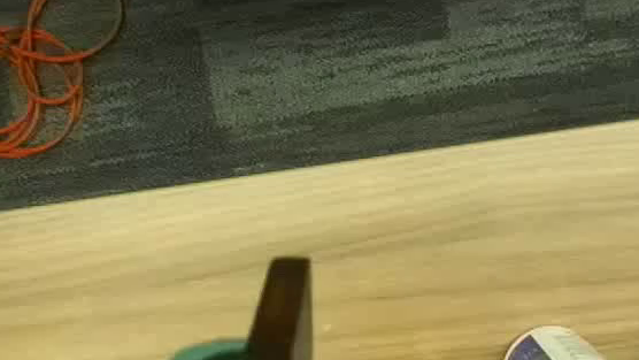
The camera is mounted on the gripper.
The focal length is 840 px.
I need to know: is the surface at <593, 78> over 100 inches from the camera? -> nope
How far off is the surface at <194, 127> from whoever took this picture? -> ~58.0 inches
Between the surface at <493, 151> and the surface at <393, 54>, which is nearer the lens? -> the surface at <493, 151>
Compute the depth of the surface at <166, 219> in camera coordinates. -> ~15.5 inches
